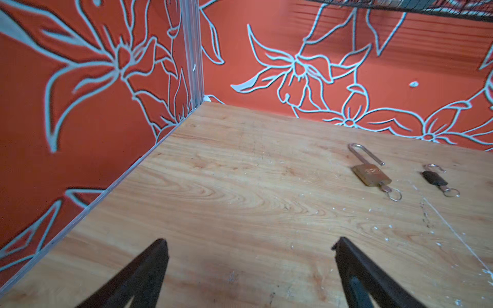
The picture puts the key near (386, 188) at a depth of 33.2 cm.
Centering the tool tip on the key near (386, 188) calls for a sideways translation of 26.3 cm right.
